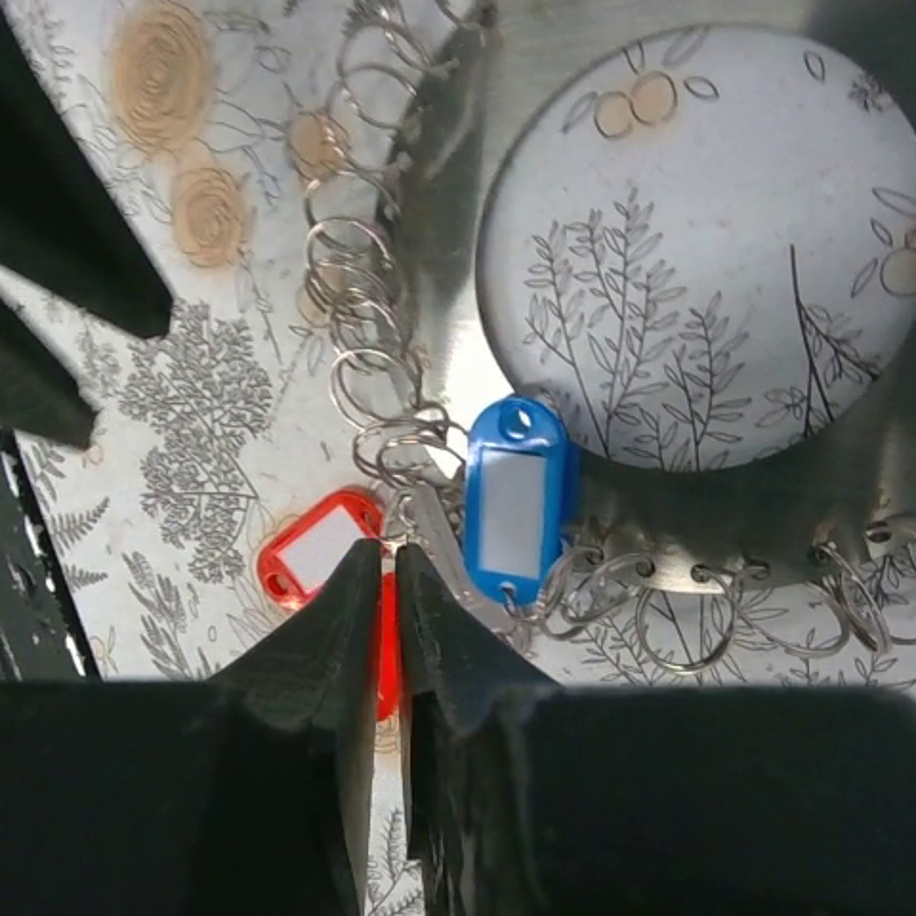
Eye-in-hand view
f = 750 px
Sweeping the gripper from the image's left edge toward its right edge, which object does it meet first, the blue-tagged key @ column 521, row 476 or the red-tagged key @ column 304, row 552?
The red-tagged key.
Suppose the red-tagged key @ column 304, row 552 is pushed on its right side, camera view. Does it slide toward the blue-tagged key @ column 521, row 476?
No.
